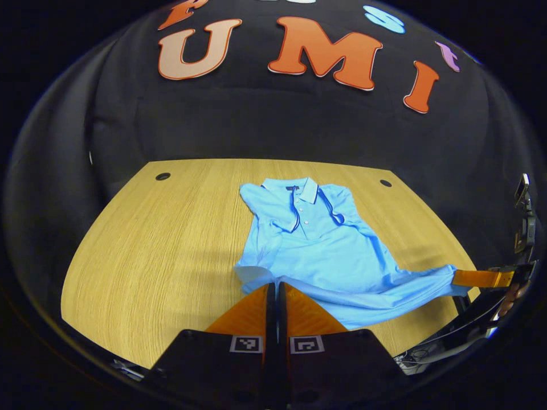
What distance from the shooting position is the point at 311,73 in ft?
1.38

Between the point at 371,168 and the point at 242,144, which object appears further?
the point at 371,168

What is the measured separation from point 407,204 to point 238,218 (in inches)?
22.40

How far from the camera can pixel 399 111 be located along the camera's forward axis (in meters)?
0.48

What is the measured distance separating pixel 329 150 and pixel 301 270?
1.772ft

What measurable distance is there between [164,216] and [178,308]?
0.863 ft

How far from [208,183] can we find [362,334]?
0.55 meters

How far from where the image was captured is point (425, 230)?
0.41 meters

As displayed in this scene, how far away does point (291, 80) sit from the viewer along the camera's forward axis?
1.460 feet

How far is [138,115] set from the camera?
475 mm

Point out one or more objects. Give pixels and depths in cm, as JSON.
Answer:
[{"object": "light blue polo shirt", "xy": [322, 250], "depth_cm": 34.8}, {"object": "wooden table", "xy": [156, 250], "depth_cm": 31.4}]

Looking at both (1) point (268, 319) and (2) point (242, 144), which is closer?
(1) point (268, 319)

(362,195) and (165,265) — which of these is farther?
(362,195)

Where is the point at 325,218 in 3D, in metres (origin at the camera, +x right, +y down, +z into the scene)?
(0.128, 0.037, 0.435)

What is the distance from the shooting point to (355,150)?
0.65m

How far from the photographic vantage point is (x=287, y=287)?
0.432 ft

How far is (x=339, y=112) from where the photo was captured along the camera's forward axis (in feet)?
1.73

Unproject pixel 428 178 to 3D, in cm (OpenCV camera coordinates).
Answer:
(81.6, -16.8, 70.0)
